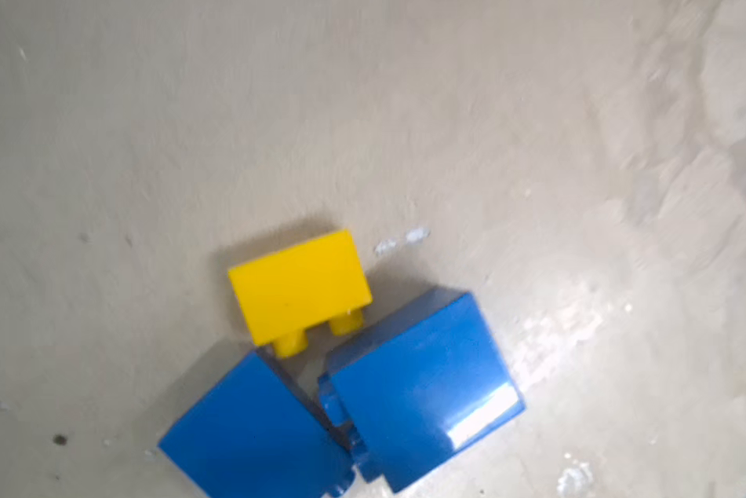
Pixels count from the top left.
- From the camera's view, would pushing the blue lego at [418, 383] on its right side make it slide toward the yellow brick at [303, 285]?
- Yes.
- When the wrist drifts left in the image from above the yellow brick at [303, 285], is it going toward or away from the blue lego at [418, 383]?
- Away from.
